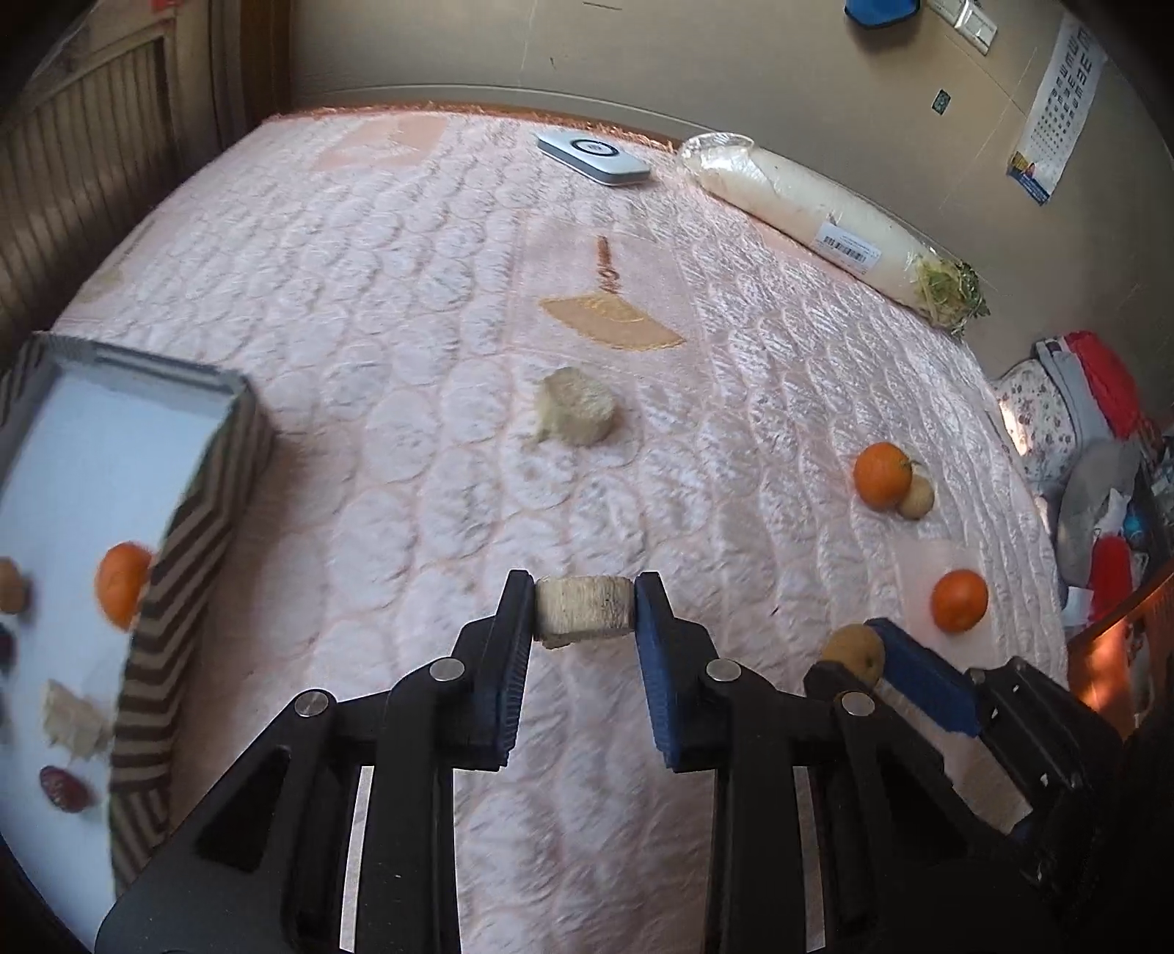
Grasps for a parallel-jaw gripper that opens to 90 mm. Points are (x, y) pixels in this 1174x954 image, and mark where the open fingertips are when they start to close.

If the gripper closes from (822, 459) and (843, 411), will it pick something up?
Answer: No

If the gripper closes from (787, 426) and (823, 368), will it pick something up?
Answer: No

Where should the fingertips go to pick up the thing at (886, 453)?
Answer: [[849, 425], [887, 549]]

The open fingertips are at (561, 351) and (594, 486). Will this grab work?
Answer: Yes

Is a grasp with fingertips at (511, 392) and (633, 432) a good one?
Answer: Yes

